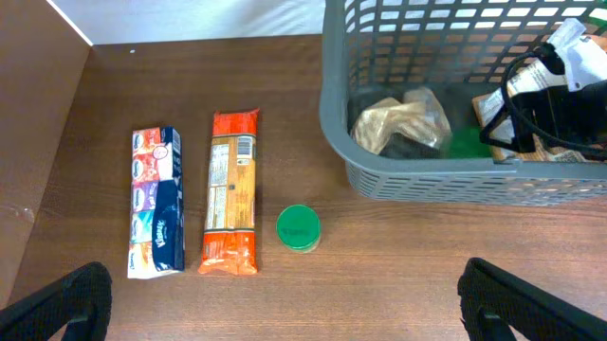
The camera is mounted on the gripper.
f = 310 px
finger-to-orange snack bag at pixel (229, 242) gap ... 44.3 cm
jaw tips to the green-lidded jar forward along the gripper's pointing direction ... 30.8 cm
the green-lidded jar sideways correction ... left 0.9 cm
